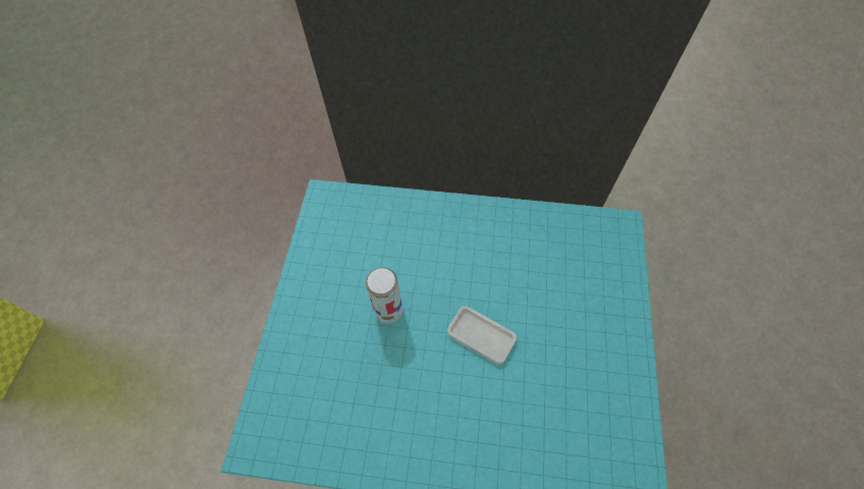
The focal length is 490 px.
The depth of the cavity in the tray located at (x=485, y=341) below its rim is 0.9 centimetres.
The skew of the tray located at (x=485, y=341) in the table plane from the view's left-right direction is 32 degrees.
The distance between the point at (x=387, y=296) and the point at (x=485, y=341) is 20.8 centimetres.
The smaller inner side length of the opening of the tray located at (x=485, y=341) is 5.3 centimetres.
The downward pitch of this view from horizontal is 61 degrees.
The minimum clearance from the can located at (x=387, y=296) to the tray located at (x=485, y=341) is 8.9 centimetres.
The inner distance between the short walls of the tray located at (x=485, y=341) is 10.4 centimetres.
